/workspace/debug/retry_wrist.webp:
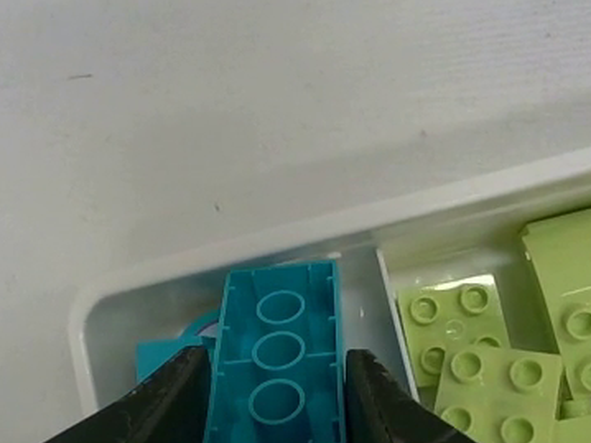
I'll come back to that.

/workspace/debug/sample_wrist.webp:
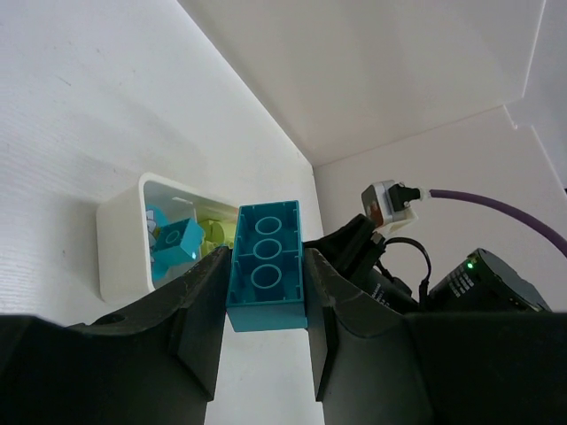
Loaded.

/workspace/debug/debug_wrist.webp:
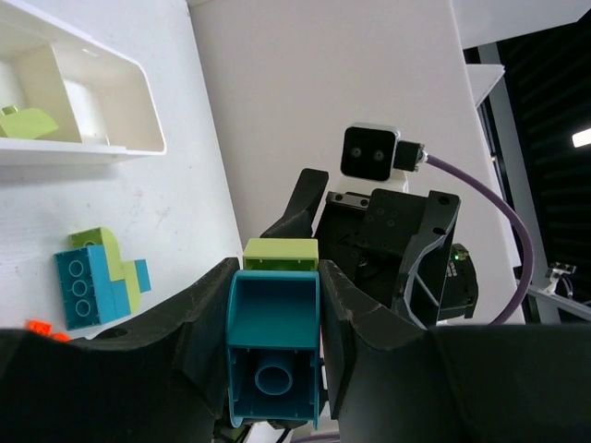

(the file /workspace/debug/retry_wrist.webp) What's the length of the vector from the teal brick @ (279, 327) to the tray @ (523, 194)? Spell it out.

Seventy-eight millimetres.

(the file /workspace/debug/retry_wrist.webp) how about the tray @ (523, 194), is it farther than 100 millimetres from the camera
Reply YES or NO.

YES.

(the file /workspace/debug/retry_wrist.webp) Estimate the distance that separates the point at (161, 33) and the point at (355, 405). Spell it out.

One hundred ninety-five millimetres.

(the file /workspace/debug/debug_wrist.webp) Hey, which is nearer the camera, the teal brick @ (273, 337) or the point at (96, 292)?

The teal brick @ (273, 337).

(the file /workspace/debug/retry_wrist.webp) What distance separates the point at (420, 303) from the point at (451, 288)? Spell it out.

Eleven millimetres.

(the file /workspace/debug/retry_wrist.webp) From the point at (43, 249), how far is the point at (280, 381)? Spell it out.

One hundred fifty-four millimetres.

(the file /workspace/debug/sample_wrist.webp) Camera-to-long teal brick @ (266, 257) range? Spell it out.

One hundred fifty-eight millimetres.

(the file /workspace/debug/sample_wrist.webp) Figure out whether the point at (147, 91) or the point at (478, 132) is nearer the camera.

The point at (147, 91).

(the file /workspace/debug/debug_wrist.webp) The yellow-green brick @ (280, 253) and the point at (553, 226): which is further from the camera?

The point at (553, 226).

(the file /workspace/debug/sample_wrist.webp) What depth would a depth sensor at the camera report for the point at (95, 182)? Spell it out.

Two hundred ninety millimetres.

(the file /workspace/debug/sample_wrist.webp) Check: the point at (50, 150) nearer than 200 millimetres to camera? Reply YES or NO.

NO.

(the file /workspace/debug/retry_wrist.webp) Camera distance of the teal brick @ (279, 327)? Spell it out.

One hundred fifty-nine millimetres.

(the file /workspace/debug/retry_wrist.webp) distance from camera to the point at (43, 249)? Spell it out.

Two hundred fifty-six millimetres.

